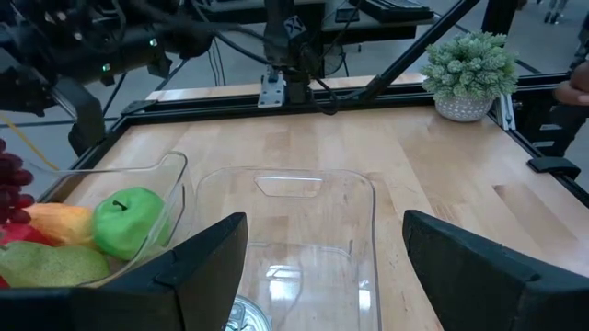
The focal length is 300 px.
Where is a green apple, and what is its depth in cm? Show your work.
Pixel: (125, 216)
Edge pixels: (104, 250), (142, 187)
Apparent size = √((142 − 104)² + (250 − 187)²) = 74 px
Real size ≈ 7.4 cm
Distance from the camera = focal length × real size ÷ apparent size = 300 × 7.4 ÷ 74 = 30.0 cm
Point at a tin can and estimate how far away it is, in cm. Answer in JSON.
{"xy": [248, 318], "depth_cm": 21.7}
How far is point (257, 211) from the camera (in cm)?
40.2
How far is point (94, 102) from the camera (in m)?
0.266
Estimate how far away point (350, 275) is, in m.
0.315
